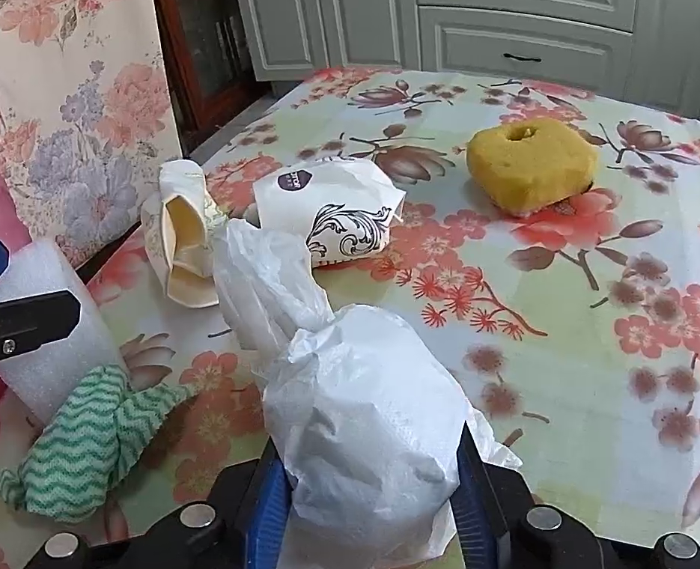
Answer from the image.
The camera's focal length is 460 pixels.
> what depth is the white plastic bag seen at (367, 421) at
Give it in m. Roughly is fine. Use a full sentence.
The depth of the white plastic bag seen at (367, 421) is 0.10 metres.
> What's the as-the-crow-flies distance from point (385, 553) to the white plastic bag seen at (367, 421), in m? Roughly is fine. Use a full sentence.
The actual distance between point (385, 553) and the white plastic bag seen at (367, 421) is close to 0.04 metres.
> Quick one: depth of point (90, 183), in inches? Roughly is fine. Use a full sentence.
Relative to the camera, point (90, 183) sits at a depth of 21 inches.
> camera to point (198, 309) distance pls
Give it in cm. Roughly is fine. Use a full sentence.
The camera is separated from point (198, 309) by 23 centimetres.
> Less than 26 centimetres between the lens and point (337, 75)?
no
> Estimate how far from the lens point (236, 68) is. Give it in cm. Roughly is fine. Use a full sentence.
From the viewpoint of this photo, point (236, 68) is 203 centimetres away.
